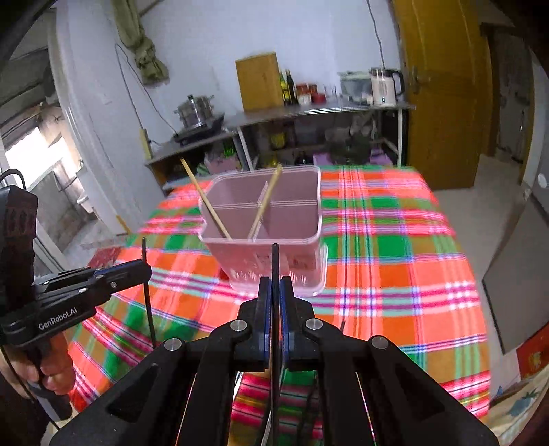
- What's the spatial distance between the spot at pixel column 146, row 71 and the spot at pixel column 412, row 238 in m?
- 1.95 m
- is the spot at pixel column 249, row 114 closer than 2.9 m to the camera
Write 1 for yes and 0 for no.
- 1
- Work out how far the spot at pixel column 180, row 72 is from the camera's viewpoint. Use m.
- 1.23 m
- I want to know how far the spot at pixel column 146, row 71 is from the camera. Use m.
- 1.09 m
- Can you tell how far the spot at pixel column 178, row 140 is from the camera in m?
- 1.23 m
